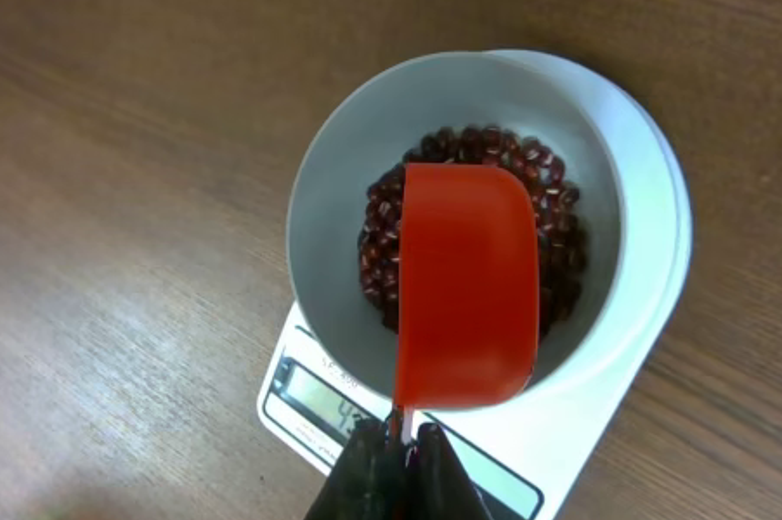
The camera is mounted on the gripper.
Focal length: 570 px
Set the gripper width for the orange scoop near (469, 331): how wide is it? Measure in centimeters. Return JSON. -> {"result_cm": 2.4}
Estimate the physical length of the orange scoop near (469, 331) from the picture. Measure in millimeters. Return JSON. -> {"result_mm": 45}
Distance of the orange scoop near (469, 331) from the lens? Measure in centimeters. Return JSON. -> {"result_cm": 9.4}
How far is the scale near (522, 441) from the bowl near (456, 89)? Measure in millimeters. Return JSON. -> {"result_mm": 144}
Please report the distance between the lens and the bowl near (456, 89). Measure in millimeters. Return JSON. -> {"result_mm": 207}
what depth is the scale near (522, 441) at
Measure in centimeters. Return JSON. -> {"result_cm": 23.3}
